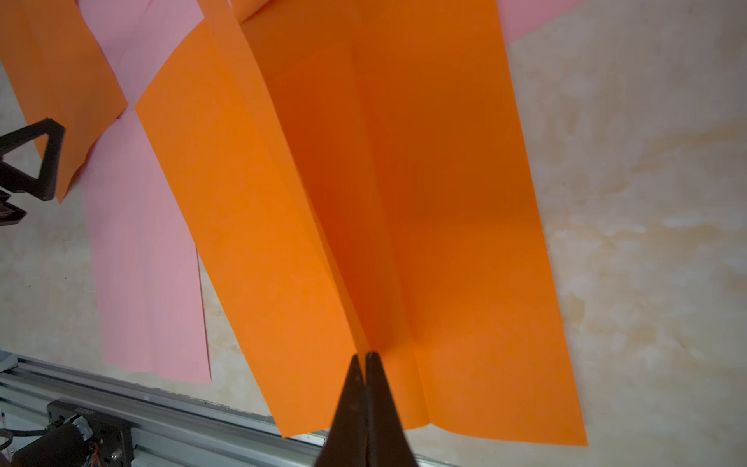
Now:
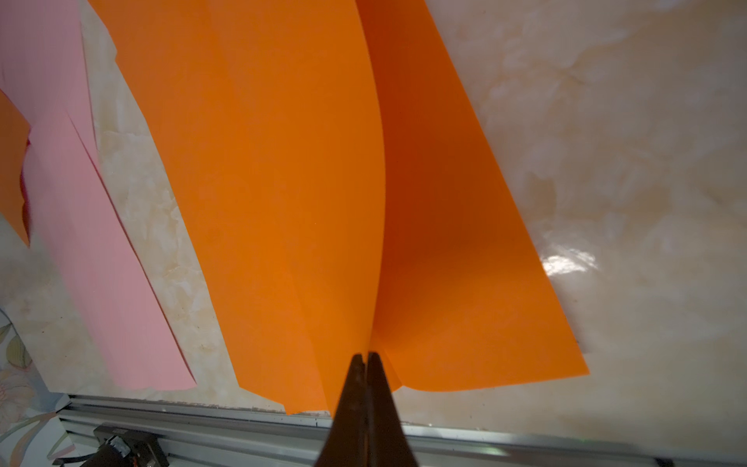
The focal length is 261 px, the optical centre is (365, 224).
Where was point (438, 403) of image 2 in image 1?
[457, 445]
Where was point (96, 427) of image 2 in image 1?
[50, 401]
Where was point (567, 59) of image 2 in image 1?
[610, 230]
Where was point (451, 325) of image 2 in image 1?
[489, 383]
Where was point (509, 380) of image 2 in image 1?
[523, 436]
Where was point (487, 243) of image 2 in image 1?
[532, 329]
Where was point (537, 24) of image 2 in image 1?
[597, 203]
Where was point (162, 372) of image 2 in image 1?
[174, 360]
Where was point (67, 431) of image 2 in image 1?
[0, 398]
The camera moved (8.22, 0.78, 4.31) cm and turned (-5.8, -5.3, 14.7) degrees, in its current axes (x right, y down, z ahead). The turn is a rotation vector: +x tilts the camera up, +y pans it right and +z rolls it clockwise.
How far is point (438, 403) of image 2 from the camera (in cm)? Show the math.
Match in image 1: (457, 445)
Lens distortion: small, but non-square pixels can throw off triangulation
Depth ≈ 16.9 cm
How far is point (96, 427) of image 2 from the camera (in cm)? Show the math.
Match in image 1: (50, 401)
Lens distortion: small, but non-square pixels can throw off triangulation
Depth ≈ 45.7 cm
